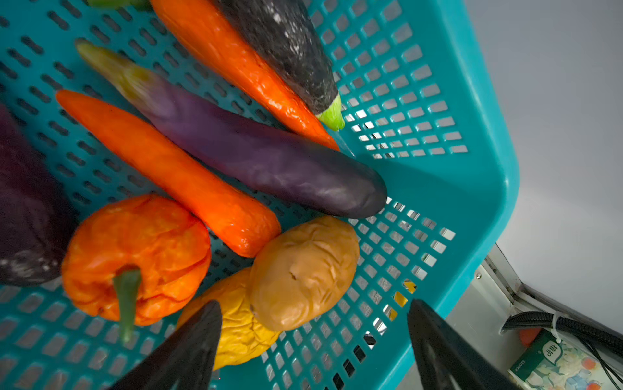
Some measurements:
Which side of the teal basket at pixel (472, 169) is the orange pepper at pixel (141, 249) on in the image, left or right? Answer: left
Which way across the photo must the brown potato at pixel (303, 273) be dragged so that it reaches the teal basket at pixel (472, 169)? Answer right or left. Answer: right
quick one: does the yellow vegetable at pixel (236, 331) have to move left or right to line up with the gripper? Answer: right
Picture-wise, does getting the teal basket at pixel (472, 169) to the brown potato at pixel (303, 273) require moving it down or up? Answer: down
